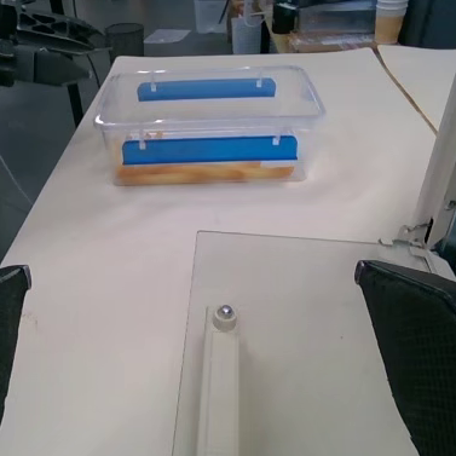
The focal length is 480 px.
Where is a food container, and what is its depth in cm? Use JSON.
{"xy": [213, 125], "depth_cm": 39.3}
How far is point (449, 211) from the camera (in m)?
0.282
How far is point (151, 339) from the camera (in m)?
0.297
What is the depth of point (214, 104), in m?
0.511
